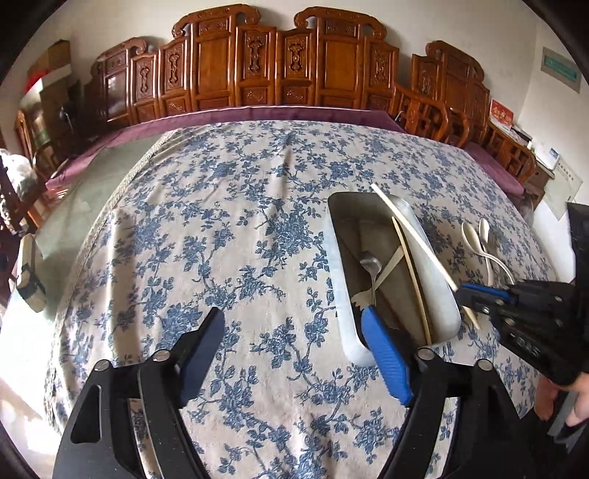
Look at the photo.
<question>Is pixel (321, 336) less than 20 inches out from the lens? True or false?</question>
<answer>True</answer>
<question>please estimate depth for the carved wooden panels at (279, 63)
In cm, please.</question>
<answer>91 centimetres</answer>
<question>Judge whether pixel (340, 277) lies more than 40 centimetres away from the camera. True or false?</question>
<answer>False</answer>
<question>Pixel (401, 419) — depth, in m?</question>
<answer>0.17 metres</answer>
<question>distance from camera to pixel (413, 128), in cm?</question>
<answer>87 centimetres</answer>
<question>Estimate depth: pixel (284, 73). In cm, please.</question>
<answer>95 centimetres</answer>
